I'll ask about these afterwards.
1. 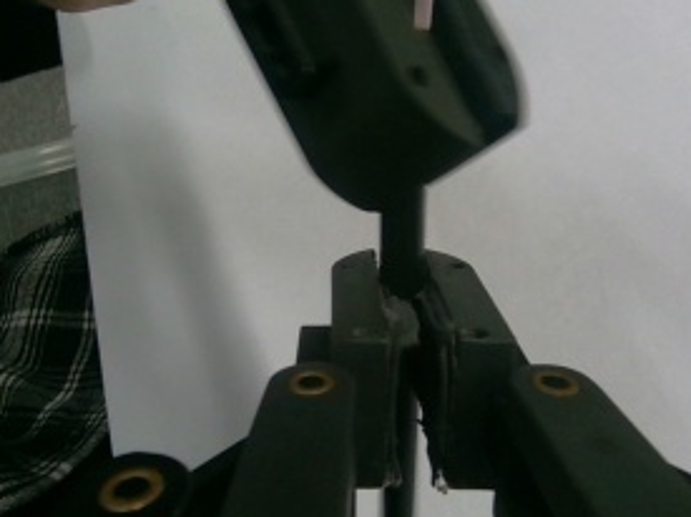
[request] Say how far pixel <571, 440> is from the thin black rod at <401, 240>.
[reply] 4.4 centimeters
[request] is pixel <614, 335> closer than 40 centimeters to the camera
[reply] yes
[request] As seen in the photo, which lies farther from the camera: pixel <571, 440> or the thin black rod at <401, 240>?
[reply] the thin black rod at <401, 240>
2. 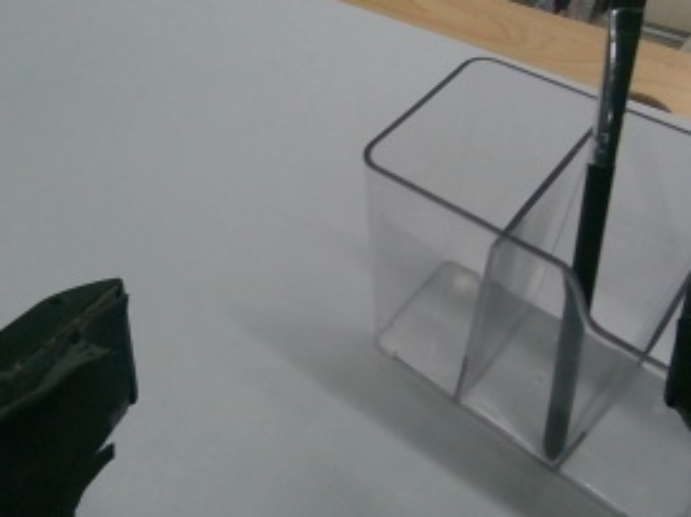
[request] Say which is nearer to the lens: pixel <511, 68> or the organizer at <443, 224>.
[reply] the organizer at <443, 224>
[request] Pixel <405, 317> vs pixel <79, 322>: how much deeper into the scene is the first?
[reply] 11.7 centimeters
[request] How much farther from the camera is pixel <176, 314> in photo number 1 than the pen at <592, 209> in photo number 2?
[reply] 6.2 centimeters
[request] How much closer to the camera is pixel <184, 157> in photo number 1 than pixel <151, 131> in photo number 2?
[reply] 5.3 centimeters
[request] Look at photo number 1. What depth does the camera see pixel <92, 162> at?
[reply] 27.2 centimeters
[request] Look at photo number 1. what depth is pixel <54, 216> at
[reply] 126.8 centimeters
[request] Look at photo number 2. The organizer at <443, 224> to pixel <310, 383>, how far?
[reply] 10.6 centimeters
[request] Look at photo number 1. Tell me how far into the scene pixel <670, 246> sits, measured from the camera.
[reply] 23.5 centimeters
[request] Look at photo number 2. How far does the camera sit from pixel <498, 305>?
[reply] 14.6 centimeters
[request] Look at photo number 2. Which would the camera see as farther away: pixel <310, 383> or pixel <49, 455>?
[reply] pixel <310, 383>
